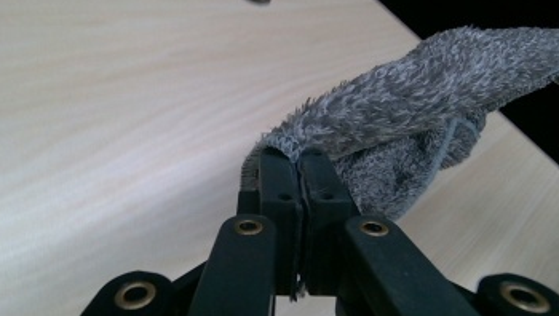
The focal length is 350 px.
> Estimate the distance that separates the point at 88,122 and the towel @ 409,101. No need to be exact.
9 inches or so.
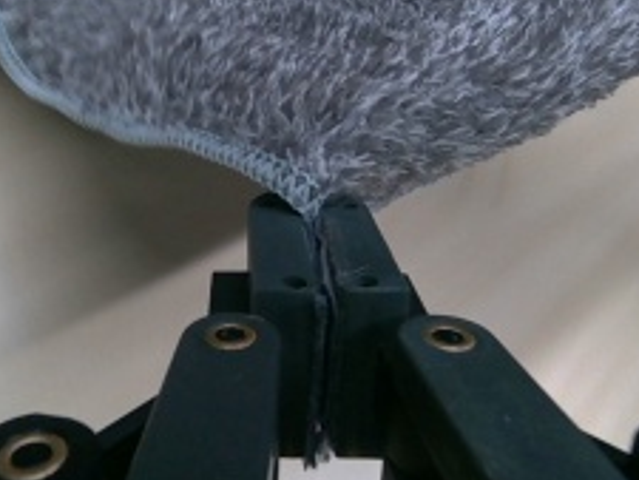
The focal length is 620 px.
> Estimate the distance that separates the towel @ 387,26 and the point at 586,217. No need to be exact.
10 inches or so.
